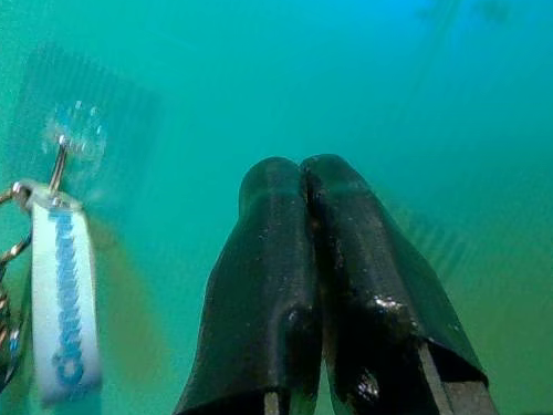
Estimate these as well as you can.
[request] Give me the longest visible dimension of the white strap at [66, 358]. Measure in centimetres.
[reply] 5.3 centimetres
[request] Depth estimate for the white strap at [66, 358], please. Measure in centimetres.
[reply] 11.0 centimetres
